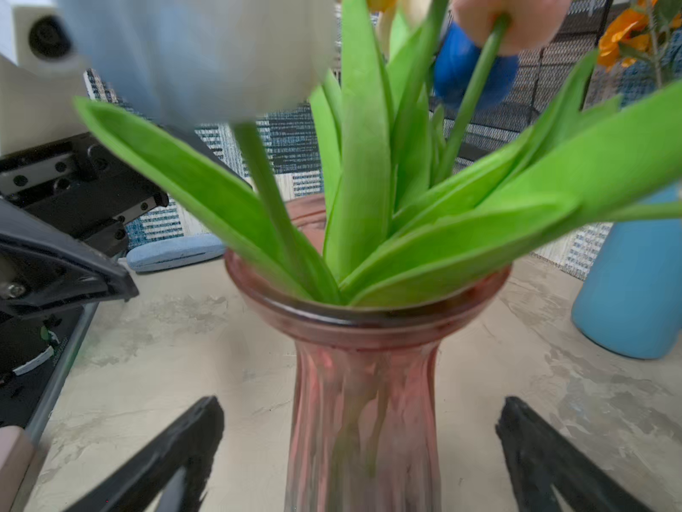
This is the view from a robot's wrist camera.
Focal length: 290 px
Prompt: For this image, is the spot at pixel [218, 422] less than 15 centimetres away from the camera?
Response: yes

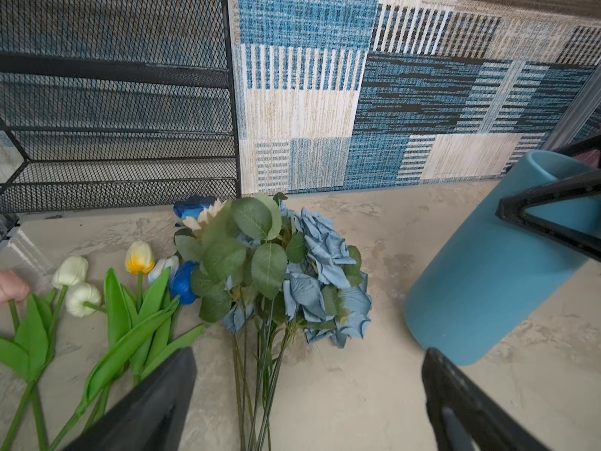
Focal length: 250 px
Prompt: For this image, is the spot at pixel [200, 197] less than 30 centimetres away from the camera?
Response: no

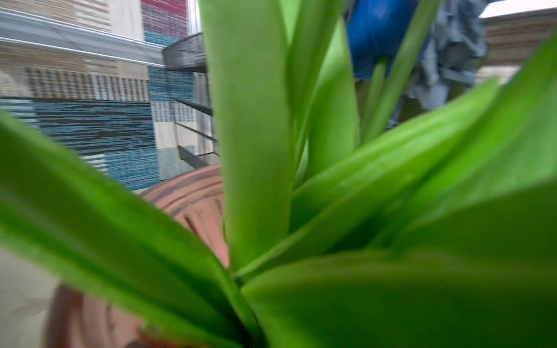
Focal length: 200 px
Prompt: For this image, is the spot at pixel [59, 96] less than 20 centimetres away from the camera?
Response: no

